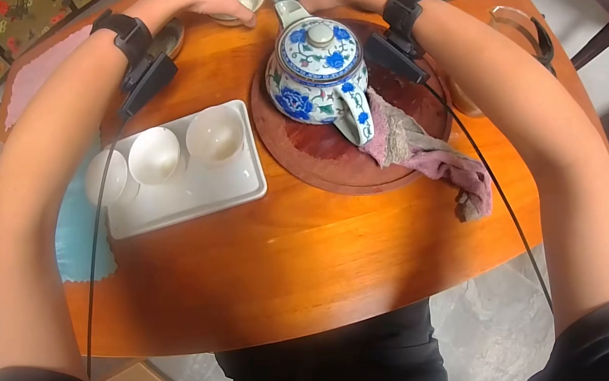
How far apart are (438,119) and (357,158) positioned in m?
0.119

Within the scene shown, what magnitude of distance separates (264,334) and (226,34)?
40.5 cm

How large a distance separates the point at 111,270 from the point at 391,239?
34.4 centimetres

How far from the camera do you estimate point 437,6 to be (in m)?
0.201

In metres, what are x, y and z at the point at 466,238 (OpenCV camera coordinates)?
(0.193, 0.062, 0.327)

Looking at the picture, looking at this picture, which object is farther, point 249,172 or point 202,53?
point 202,53

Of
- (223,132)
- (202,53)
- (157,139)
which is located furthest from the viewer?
(202,53)

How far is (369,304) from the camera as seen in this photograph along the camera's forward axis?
0.315 metres

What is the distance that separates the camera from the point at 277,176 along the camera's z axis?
35.0cm

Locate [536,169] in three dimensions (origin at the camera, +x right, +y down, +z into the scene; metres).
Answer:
(0.176, -0.013, 0.182)

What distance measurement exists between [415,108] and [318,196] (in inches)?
6.35

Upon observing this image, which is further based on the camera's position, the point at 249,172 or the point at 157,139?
the point at 249,172

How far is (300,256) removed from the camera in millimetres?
328

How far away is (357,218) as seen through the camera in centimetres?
33.8

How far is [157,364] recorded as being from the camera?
36.40 inches

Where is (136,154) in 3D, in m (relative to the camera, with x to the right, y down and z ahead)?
(-0.184, -0.036, 0.295)

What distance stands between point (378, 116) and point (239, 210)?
7.38 inches

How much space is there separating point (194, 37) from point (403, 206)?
0.383 meters

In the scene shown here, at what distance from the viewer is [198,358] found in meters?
0.945

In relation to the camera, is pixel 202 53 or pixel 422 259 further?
pixel 202 53

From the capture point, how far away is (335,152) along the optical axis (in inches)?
13.22

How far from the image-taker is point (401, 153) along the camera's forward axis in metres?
0.315

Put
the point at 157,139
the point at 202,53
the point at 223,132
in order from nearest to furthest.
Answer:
the point at 157,139
the point at 223,132
the point at 202,53
